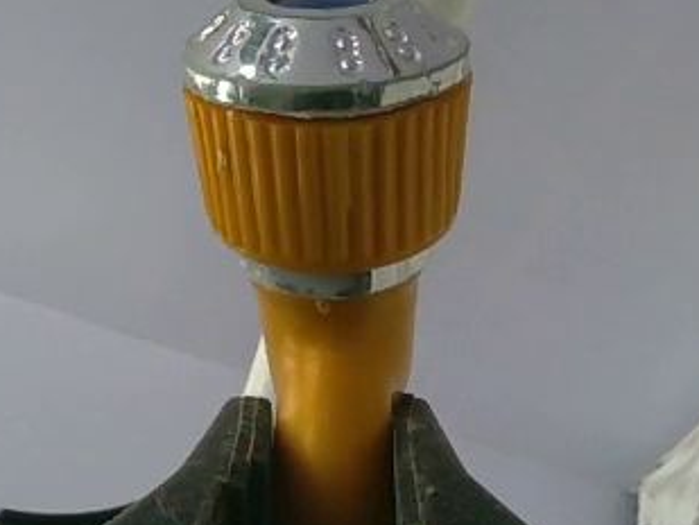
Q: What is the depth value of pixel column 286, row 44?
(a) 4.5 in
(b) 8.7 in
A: (a) 4.5 in
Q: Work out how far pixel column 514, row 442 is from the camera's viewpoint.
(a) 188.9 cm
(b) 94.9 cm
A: (b) 94.9 cm
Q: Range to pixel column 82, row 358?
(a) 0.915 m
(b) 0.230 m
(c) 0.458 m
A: (a) 0.915 m
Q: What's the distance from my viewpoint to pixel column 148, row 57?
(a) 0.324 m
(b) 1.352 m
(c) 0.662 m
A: (c) 0.662 m
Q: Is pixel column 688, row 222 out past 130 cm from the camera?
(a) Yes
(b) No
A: (b) No
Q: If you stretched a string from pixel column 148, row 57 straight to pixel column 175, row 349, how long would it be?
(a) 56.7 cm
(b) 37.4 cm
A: (b) 37.4 cm
